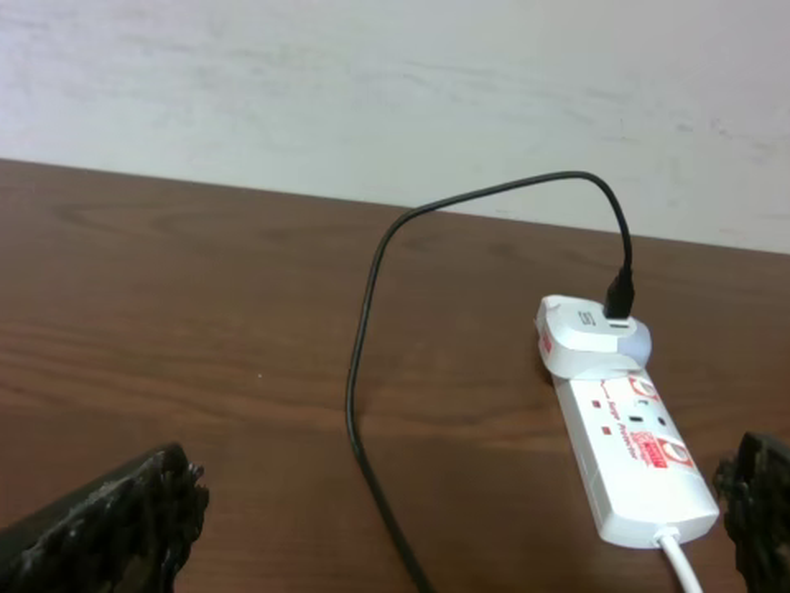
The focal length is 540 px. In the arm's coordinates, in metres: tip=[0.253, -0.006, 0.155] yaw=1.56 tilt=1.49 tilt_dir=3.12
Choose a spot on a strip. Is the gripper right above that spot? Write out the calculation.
Strip: pixel (629, 443)
Spot straight below the gripper: below the picture
Error right in the picture ≈ 0.114 m
Error up in the picture ≈ 0.154 m
Picture right, in the arm's axes = (cos(yaw), sin(yaw)) = (cos(1.56), sin(1.56)) = (0.011, 1.000)
Picture up, in the arm's axes = (-sin(yaw), cos(yaw)) = (-1.000, 0.011)
Move = error right × picture right + error up × picture up = 0.114 × (0.011, 1.000) + 0.154 × (-1.000, 0.011) = (-0.153, 0.116) m
Target = tip + move = (0.253, -0.006) + (-0.153, 0.116) = (0.100, 0.110) m
Distance to move = √((-0.153)² + 0.116²) = 0.192 m
Lined up (within 0.02 m)? 0.192 ≥ 0.02, so no
